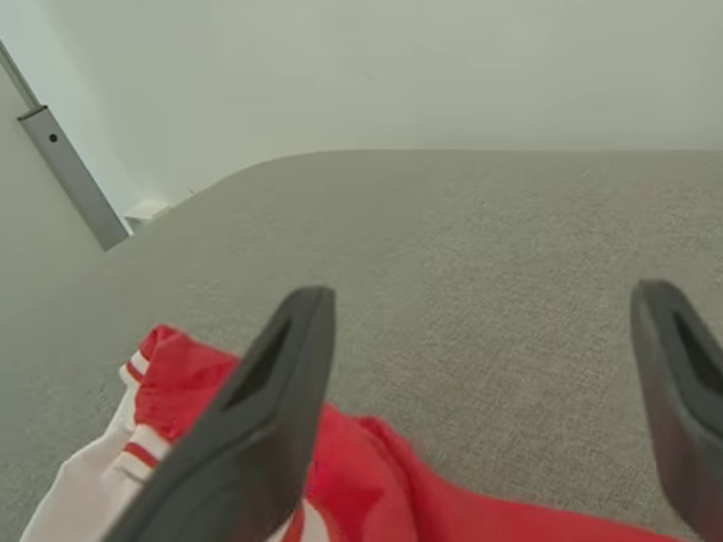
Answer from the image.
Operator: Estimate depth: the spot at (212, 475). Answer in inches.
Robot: 3.1 in
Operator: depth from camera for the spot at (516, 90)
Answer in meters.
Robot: 0.664 m
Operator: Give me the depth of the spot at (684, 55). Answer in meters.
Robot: 0.533 m
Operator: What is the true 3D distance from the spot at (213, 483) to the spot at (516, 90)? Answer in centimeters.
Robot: 63.3 cm
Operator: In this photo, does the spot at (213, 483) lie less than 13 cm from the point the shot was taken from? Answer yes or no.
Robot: yes
